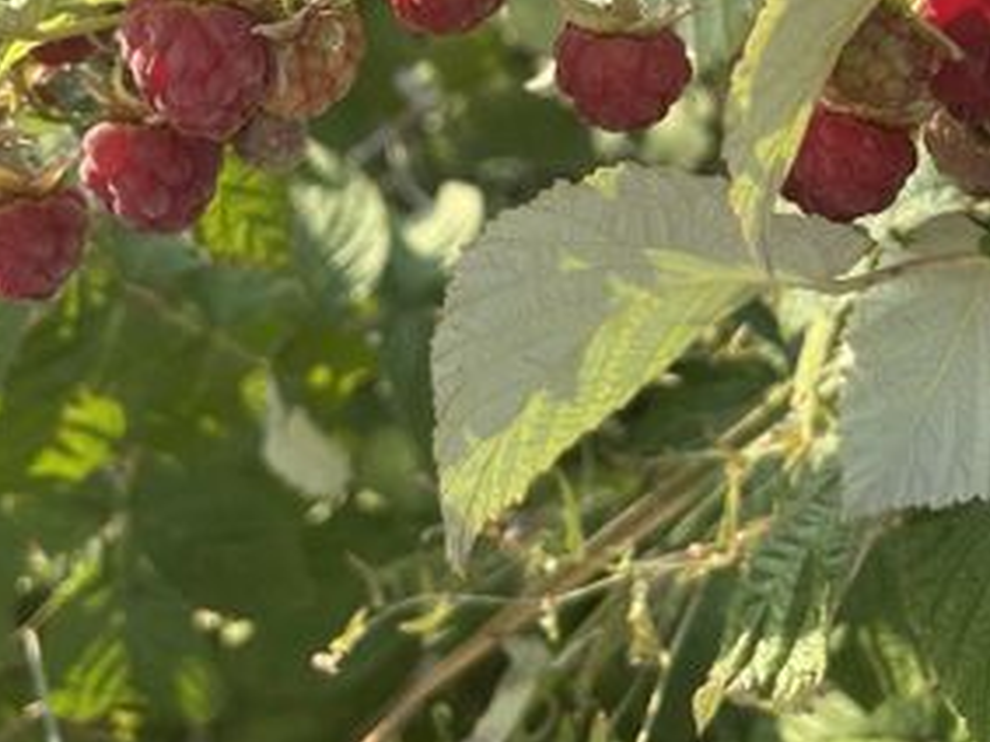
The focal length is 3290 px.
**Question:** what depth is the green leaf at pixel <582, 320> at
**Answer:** Roughly 40.3 cm.

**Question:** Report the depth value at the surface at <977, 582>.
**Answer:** Roughly 44.3 cm.

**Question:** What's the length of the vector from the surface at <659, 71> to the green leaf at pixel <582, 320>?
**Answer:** Roughly 3.3 cm.

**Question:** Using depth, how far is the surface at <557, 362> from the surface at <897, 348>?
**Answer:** Roughly 5.0 cm.

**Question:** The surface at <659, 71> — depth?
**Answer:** Roughly 39.7 cm.

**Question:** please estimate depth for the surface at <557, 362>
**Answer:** Roughly 40.2 cm.

